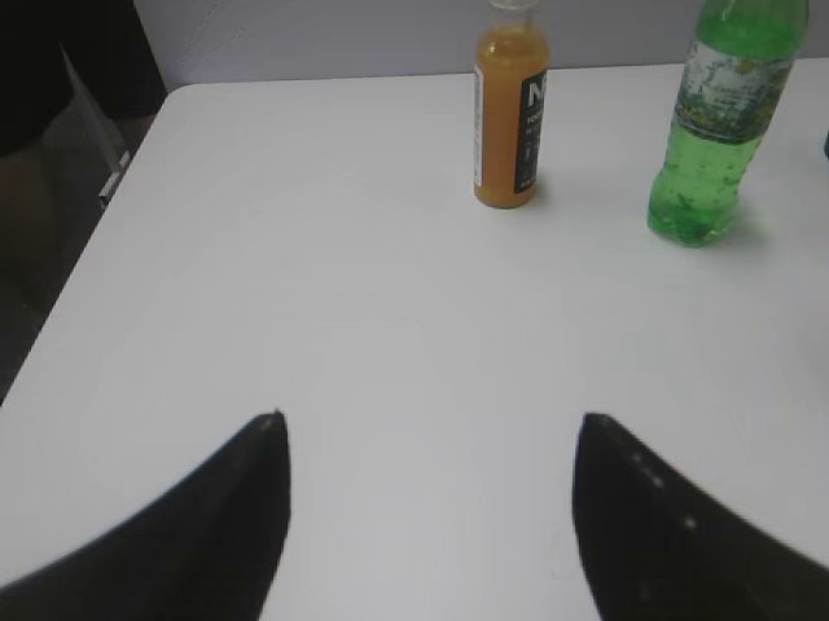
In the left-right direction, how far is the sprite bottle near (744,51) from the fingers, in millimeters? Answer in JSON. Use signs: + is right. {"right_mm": 173}
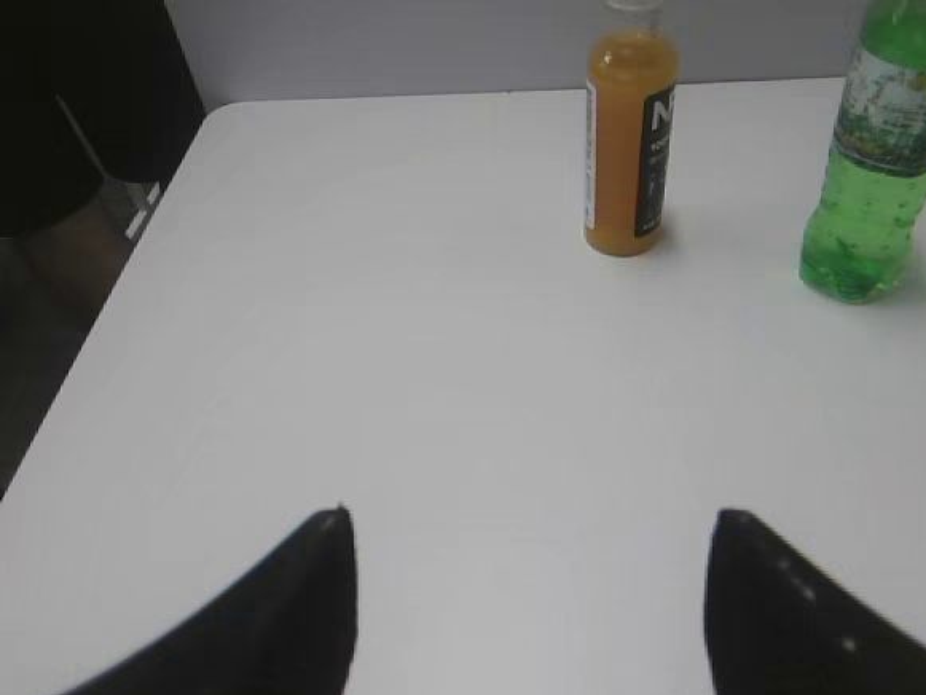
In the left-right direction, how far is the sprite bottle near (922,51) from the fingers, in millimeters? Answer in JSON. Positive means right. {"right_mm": 174}
